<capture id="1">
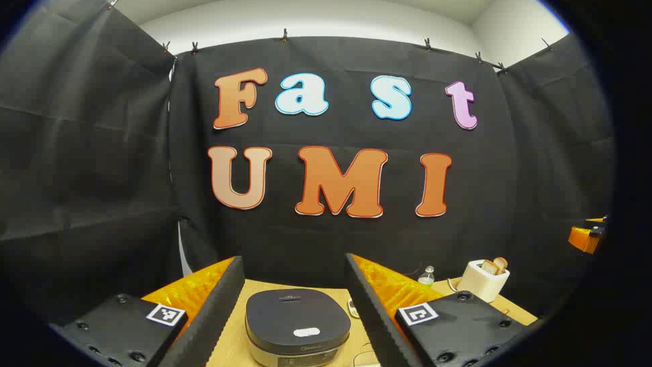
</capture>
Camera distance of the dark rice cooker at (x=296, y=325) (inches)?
13.9
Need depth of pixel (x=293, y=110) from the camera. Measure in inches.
35.1
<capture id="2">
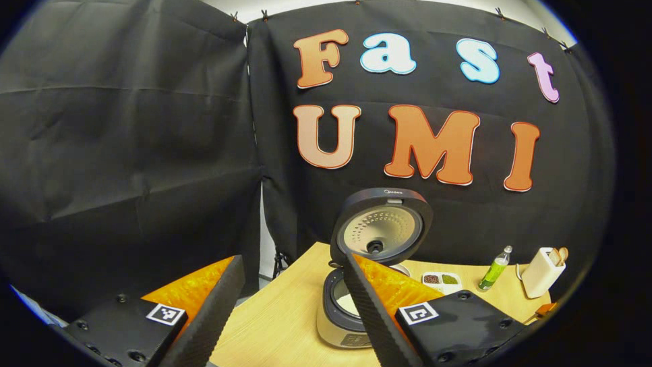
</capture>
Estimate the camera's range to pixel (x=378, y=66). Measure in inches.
30.0
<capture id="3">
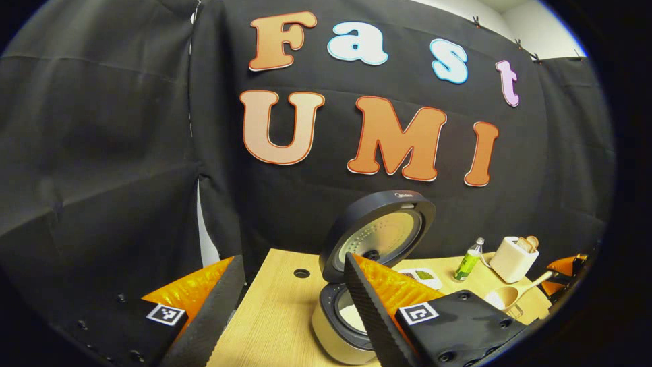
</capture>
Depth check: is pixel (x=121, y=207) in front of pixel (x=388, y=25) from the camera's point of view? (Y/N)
Y.
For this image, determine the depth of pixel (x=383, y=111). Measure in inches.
29.0
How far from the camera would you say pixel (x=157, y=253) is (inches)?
22.4
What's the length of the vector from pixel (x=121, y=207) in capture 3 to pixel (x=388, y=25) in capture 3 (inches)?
48.1
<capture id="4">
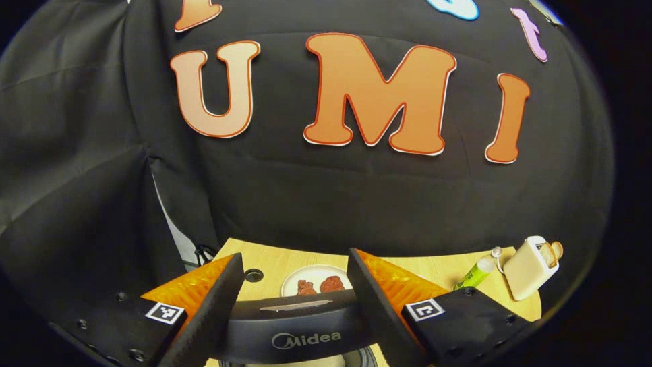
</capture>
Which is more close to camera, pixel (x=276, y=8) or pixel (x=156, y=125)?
pixel (x=276, y=8)
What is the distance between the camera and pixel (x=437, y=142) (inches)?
20.1
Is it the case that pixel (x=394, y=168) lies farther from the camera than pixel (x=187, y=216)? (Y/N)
N.
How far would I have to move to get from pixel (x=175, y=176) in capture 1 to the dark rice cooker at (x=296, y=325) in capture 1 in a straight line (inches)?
39.2
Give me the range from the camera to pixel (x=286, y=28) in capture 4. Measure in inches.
15.5
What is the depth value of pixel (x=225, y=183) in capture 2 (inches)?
35.3
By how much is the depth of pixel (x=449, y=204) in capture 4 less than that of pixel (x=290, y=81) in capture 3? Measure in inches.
4.8
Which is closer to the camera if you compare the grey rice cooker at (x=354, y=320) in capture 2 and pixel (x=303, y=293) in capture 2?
grey rice cooker at (x=354, y=320) in capture 2
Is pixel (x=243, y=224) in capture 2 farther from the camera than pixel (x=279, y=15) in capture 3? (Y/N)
Y.
